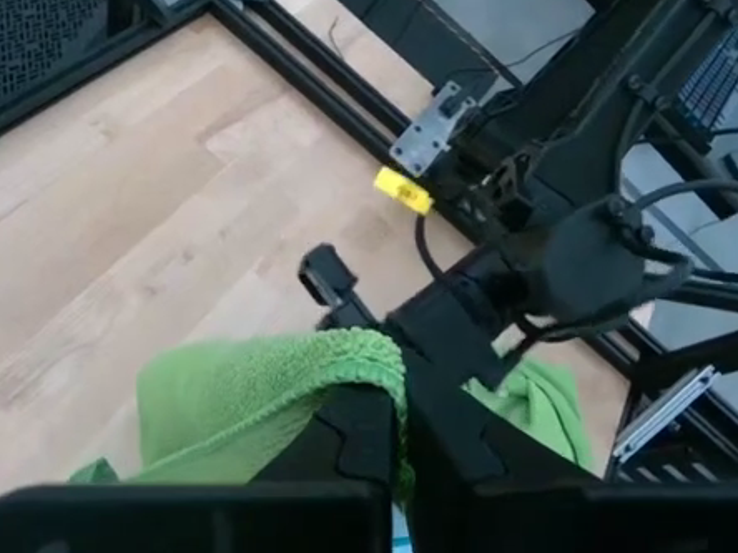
Tell me the distance between point [27, 371] and point [351, 264]. Answer in centimeters. Just the number. Answer: 32.6
Can you tell me whether point [542, 437] or point [27, 371] is closer to the camera? Answer: point [27, 371]
Find the depth of point [34, 9]. Answer in centimeters. Just the number. Answer: 84.4
From the camera's point of view, which is nearer: point [521, 181] or point [285, 161]? Answer: point [521, 181]
Please tell me the depth of point [351, 264] as seen from the camera. Answer in centimeters. Just the number. Answer: 59.9
Need depth of point [369, 254] from the camera. Answer in centimeters. Just the number. Answer: 61.7
